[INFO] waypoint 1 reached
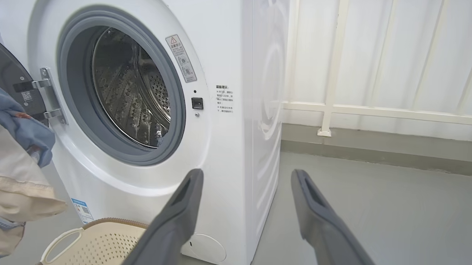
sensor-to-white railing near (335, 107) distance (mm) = 1065
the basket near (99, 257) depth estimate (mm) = 572
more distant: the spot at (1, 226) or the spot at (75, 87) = spot at (75, 87)
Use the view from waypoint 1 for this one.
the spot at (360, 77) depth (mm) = 1030
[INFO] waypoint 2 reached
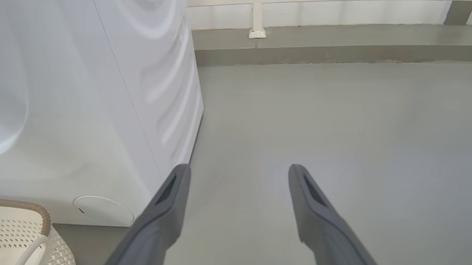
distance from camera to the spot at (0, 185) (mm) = 391
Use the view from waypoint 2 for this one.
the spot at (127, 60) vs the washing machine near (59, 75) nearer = washing machine near (59, 75)
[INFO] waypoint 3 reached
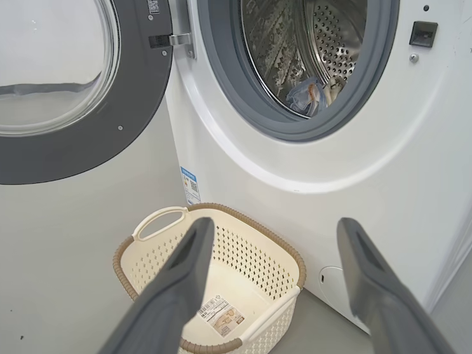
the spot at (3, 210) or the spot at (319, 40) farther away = spot at (3, 210)
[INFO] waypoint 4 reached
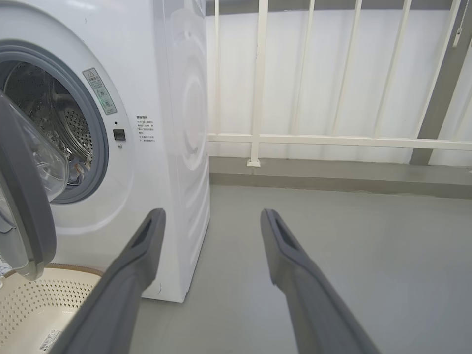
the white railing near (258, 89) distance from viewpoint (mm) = 1102
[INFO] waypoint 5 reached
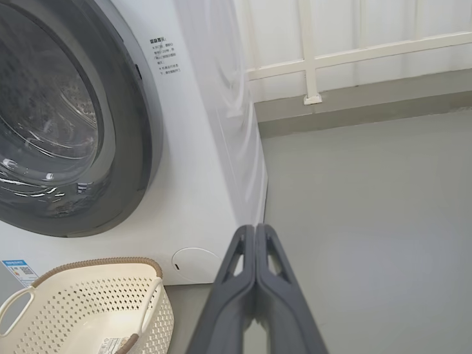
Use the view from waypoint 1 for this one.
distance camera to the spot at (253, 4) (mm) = 335
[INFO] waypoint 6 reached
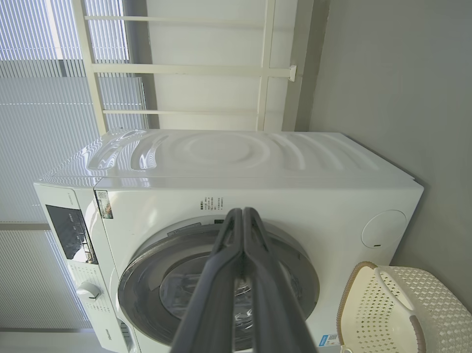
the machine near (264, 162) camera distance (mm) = 530
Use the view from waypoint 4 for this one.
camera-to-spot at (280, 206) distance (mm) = 1062
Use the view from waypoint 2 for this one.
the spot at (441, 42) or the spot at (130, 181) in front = spot at (130, 181)
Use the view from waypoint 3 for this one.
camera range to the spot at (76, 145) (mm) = 518
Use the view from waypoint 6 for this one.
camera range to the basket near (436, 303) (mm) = 395
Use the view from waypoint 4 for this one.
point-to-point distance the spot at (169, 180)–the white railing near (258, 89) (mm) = 811
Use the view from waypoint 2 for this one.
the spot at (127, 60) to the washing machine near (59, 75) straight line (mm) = 78
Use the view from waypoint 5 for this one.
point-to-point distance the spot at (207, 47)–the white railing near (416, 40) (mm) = 940
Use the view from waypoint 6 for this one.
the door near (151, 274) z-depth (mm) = 505
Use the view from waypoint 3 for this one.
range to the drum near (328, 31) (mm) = 643
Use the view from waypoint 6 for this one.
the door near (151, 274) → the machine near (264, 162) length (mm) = 338
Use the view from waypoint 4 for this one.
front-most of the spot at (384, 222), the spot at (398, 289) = spot at (398, 289)
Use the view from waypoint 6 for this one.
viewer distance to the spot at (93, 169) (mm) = 491
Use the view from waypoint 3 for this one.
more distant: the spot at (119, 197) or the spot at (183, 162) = spot at (119, 197)
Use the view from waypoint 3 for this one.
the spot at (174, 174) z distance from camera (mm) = 966
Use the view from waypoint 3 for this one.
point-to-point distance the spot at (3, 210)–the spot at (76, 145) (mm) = 513
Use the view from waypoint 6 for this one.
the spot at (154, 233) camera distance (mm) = 482
